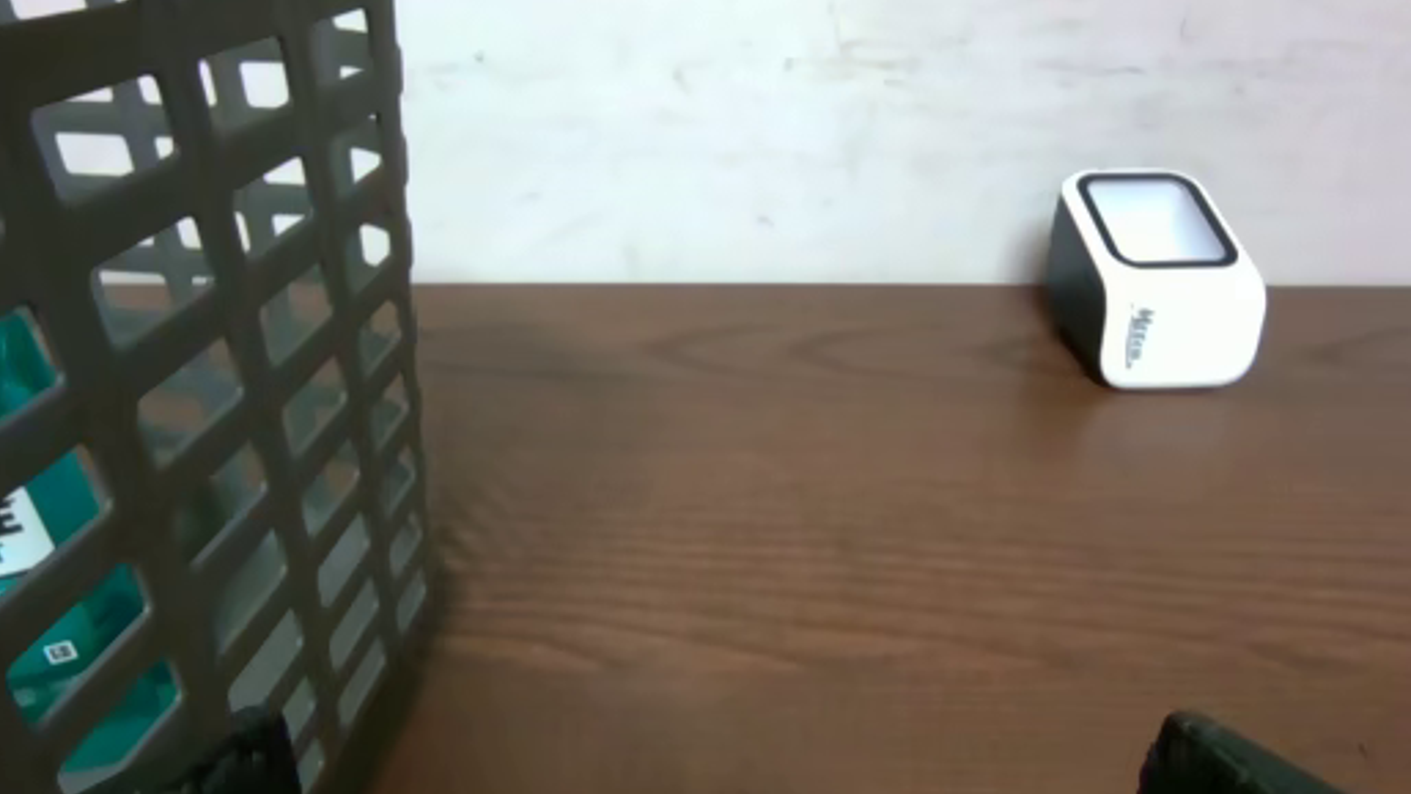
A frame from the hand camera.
How wide is the scanner near <1154, 278>, so I know how far to open the claw?
4.7 inches
